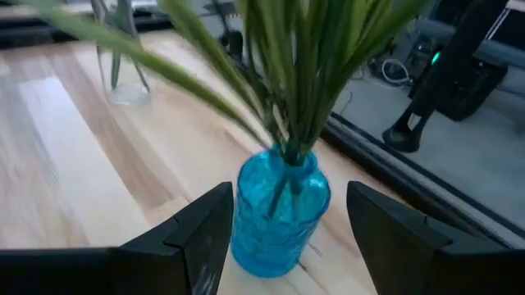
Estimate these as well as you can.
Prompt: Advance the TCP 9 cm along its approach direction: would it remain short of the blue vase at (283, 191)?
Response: No.

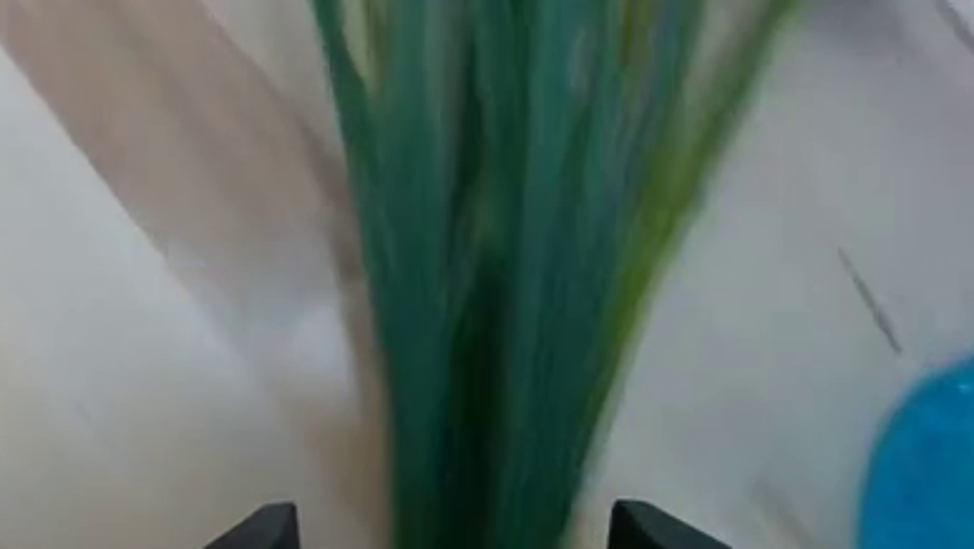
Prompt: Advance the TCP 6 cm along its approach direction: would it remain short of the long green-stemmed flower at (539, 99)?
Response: No.

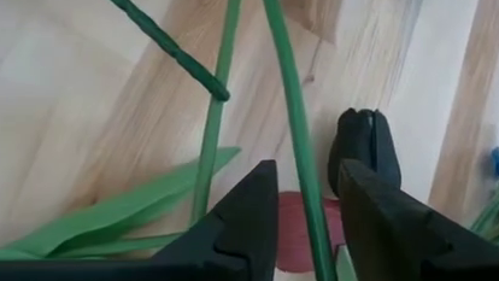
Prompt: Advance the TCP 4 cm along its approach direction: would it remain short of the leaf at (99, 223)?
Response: No.

